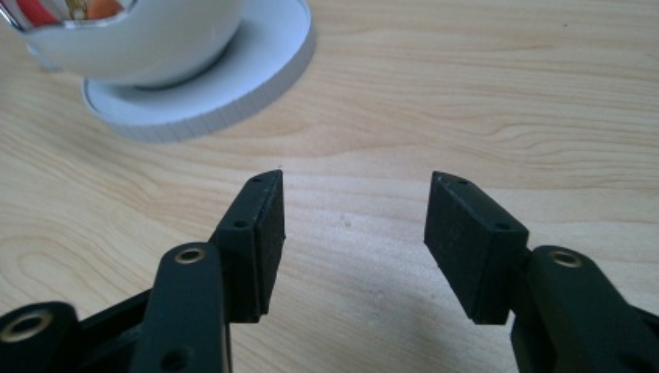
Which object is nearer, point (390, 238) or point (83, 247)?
point (390, 238)

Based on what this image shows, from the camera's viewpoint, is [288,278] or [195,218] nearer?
[288,278]

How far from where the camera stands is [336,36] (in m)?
0.239

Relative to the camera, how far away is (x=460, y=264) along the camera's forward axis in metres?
0.084

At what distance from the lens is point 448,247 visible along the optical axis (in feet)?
0.296

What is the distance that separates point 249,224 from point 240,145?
4.97 inches

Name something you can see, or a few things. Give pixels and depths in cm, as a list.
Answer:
- bowl [142,38]: 16.3 cm

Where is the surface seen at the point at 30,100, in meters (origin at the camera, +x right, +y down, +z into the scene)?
(-0.233, -0.067, 0.261)

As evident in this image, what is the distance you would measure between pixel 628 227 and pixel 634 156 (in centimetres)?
3.8

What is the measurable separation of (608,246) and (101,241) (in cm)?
22.5

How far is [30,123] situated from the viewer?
0.796 feet

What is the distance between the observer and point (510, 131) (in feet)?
0.544

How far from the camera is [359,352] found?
121 mm

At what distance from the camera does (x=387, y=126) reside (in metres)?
0.182

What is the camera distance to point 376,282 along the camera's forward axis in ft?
0.441

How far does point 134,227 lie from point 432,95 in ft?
0.570

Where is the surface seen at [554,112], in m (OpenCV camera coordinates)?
(0.113, -0.037, 0.168)

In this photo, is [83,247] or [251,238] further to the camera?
[83,247]
